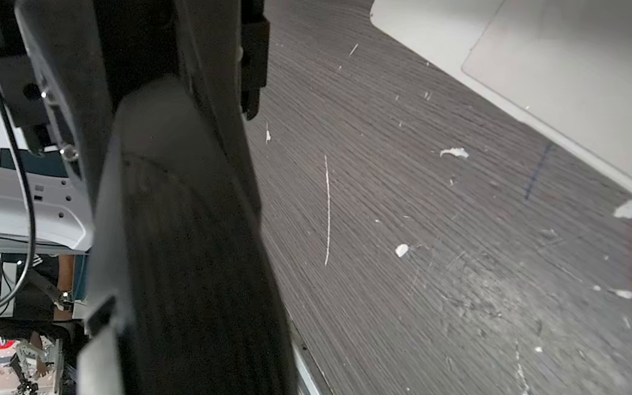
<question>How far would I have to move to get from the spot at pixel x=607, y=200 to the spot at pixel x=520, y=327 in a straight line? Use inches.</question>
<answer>2.4 in</answer>
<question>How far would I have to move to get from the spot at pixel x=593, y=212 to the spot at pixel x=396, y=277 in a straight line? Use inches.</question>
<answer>4.0 in</answer>
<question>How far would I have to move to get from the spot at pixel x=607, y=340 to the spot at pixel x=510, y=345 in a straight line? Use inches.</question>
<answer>1.4 in</answer>
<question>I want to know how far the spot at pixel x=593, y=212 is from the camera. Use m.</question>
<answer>0.190 m</answer>
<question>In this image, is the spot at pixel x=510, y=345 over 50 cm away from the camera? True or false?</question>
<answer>false</answer>
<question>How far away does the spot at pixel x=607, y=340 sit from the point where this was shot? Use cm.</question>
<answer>18.5 cm</answer>
